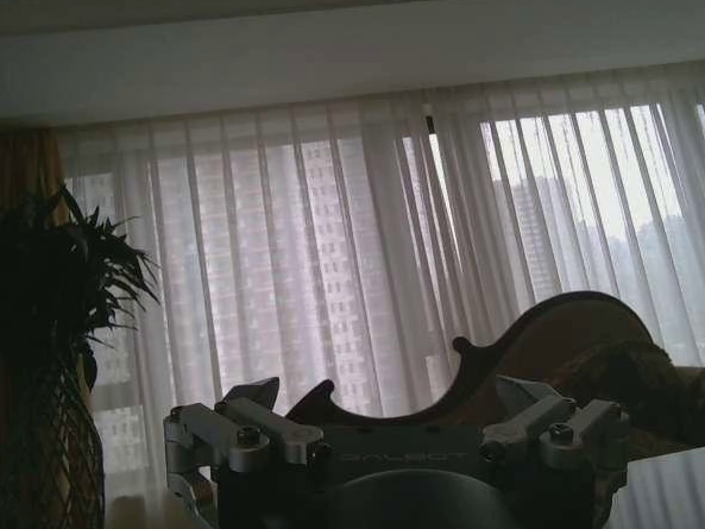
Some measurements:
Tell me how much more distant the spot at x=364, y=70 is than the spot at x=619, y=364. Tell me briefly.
Something like 0.62 m.

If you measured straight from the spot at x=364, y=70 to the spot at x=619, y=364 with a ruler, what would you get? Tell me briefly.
1.64 m

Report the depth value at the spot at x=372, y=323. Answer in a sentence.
The camera is 2.39 m from the spot at x=372, y=323.

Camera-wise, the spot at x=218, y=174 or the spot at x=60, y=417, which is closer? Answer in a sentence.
The closer one is the spot at x=60, y=417.

